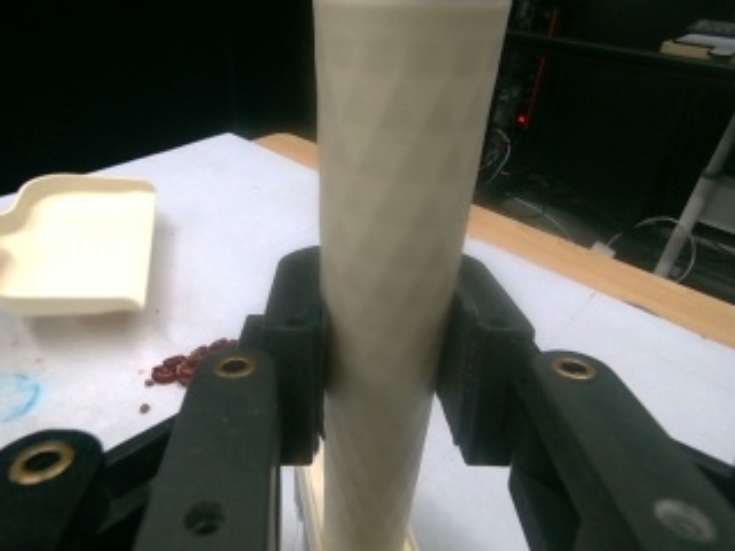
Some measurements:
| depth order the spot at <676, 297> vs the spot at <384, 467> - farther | the spot at <676, 297> |
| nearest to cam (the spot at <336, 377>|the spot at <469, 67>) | the spot at <469, 67> |
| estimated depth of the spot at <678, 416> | 32 cm |
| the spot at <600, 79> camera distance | 168 cm |
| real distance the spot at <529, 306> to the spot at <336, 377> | 34 cm |
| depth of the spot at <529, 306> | 40 cm |
